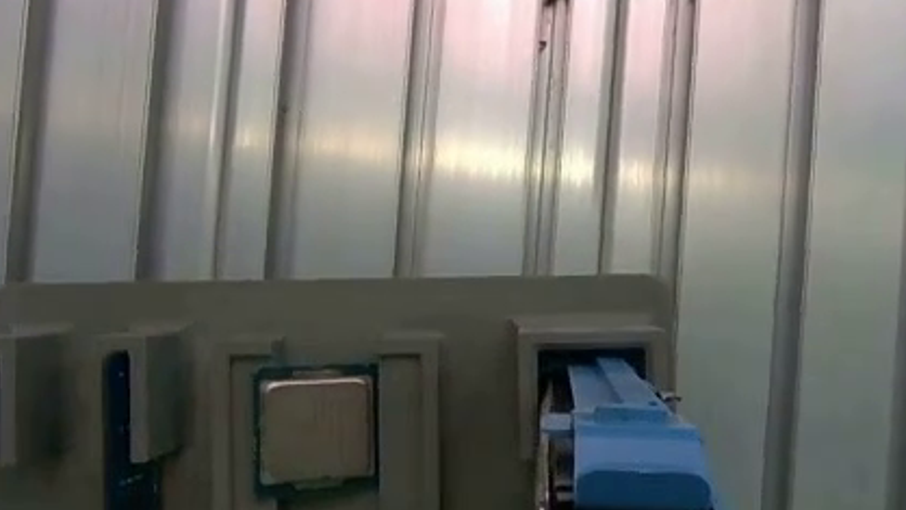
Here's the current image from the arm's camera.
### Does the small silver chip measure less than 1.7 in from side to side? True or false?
true

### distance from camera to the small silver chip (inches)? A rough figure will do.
Its depth is about 10 in.

